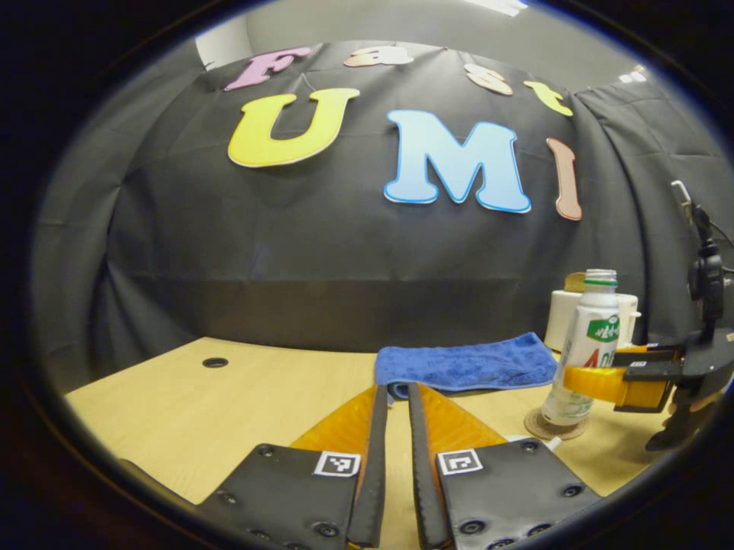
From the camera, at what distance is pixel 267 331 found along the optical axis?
585 millimetres

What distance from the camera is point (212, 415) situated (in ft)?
0.776

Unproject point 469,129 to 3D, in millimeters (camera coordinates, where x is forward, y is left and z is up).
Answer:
(537, -270, 472)

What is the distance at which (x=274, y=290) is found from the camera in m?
0.572

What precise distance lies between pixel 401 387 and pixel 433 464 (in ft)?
1.039

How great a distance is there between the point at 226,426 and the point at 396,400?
26.0 cm

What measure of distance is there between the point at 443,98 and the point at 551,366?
2.805 ft

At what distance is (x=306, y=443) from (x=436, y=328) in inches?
21.25

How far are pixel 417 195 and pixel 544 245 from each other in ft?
1.247

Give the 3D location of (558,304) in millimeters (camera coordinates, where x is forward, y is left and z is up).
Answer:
(478, -474, -82)

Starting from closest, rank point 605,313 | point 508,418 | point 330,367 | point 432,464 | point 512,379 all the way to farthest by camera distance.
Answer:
1. point 432,464
2. point 605,313
3. point 508,418
4. point 512,379
5. point 330,367

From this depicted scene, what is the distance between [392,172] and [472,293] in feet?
1.285

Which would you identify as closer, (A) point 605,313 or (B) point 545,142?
(A) point 605,313

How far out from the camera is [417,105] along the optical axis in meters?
0.545

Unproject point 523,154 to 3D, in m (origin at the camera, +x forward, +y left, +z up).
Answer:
(0.527, -0.436, 0.406)

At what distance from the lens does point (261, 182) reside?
54.9 centimetres

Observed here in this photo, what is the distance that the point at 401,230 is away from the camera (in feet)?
1.832

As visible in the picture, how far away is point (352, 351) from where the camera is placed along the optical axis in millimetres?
585

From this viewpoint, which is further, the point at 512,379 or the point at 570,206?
the point at 570,206

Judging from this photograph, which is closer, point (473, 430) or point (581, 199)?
point (473, 430)

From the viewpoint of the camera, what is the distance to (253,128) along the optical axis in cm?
53.4

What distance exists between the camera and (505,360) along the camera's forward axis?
399mm

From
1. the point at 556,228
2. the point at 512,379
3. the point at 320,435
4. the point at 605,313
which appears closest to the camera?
the point at 320,435
